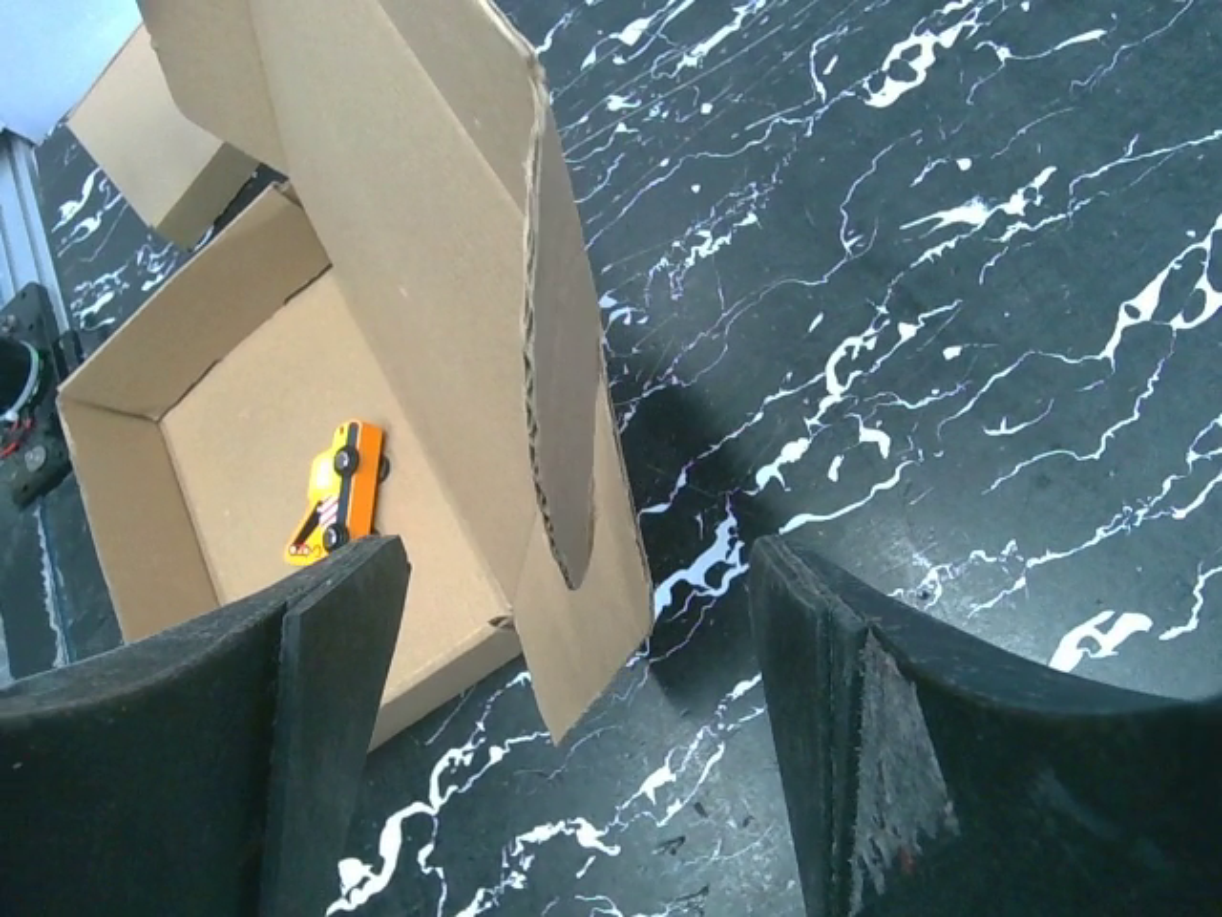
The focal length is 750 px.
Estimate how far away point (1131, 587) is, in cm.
26.6
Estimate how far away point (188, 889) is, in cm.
7.4
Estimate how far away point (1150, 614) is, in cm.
26.2
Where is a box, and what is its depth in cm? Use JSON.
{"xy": [176, 172], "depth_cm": 52.9}
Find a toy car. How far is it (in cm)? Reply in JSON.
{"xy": [346, 472], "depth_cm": 38.8}
